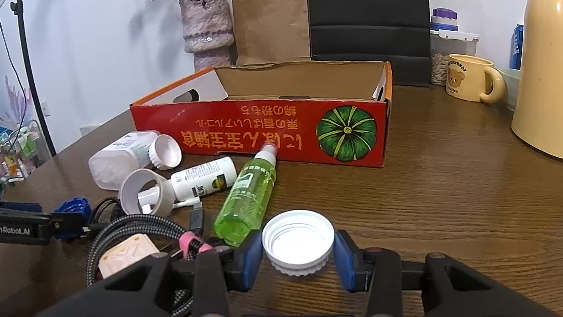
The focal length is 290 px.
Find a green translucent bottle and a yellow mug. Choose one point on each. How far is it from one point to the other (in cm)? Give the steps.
Green translucent bottle: at (242, 211), depth ≈ 19.7 cm
Yellow mug: at (472, 77), depth ≈ 44.8 cm
Gap across the image ≈ 40.9 cm
Depth gap = 44.8 - 19.7 = 25.1 cm
Straight-line distance = √(gap across the image² + depth gap²) = √(40.9² + 25.1²) = 48.0 cm
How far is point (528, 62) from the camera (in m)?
0.28
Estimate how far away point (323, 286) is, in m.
0.17
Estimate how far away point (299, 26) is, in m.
0.61
